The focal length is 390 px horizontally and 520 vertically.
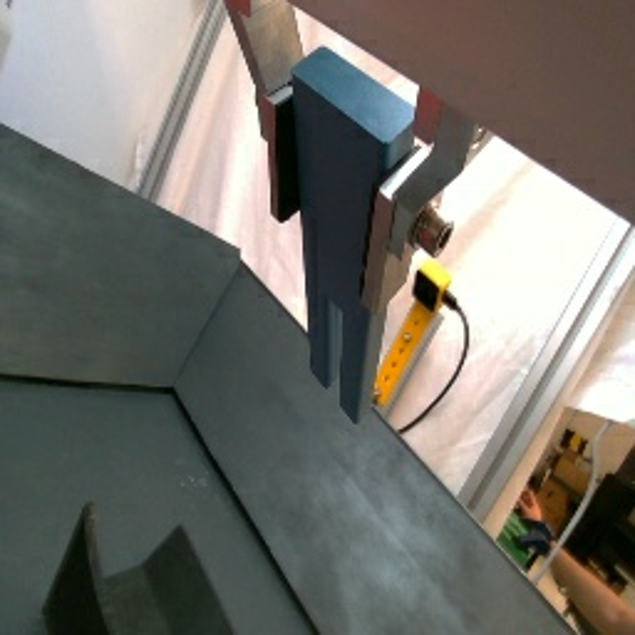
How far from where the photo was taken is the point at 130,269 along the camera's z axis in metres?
0.530

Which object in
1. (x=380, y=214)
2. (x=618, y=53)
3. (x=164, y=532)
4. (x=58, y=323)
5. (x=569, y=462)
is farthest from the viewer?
(x=569, y=462)

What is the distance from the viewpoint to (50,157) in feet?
1.510

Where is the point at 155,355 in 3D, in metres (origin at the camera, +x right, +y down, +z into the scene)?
(-0.220, 0.038, 0.550)

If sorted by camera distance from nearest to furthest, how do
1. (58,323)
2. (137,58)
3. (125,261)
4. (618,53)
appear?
(618,53)
(58,323)
(125,261)
(137,58)

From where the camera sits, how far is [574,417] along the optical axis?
453.2cm

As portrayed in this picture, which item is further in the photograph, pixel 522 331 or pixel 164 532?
pixel 522 331

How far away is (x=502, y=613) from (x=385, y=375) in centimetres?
27.3

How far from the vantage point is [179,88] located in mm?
1007

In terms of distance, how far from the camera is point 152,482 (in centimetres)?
42.9

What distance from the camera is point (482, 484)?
1.686 feet

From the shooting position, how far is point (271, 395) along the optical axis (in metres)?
0.561

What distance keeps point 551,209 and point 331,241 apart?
0.527m

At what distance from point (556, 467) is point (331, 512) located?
511.0 cm

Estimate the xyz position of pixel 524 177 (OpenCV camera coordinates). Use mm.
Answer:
(319, -159, 574)

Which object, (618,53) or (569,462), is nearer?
(618,53)

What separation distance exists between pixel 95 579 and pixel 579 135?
11.91 inches

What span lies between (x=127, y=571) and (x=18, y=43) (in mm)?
831

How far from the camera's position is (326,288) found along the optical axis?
173mm

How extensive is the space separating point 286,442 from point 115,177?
804 millimetres

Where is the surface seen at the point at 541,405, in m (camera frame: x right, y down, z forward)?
(0.293, 0.081, 0.488)

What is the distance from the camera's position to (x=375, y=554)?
1.454 ft

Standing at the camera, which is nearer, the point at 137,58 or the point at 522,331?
the point at 522,331
